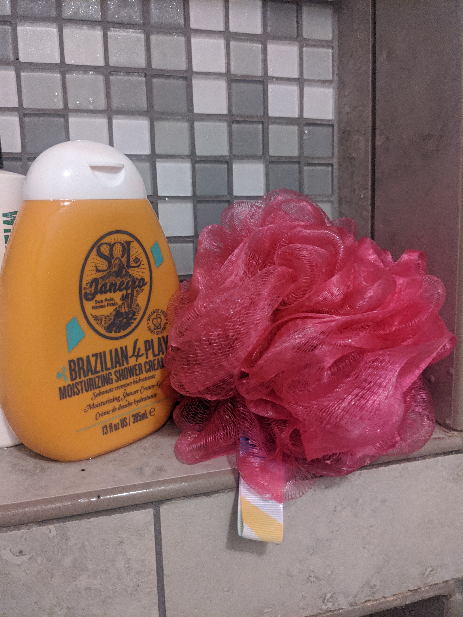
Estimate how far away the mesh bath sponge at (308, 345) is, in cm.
24.0
